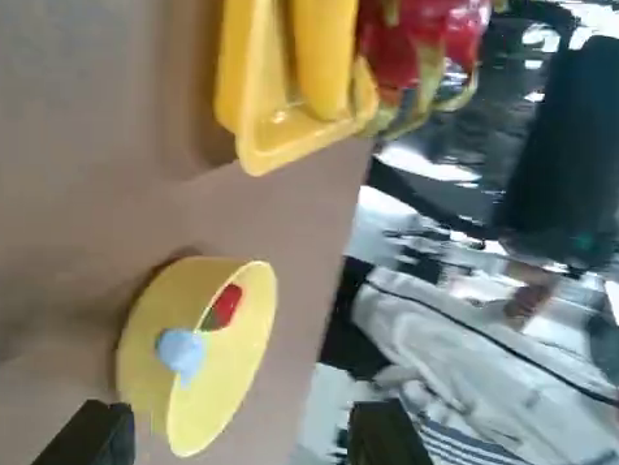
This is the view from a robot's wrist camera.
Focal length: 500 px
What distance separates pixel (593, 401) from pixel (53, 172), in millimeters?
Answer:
I'd say 1357 mm.
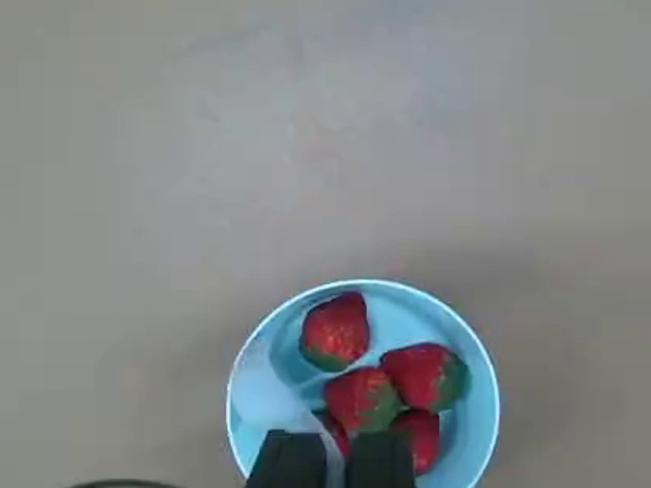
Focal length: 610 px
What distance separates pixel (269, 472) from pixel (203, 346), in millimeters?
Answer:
I'd say 195 mm.
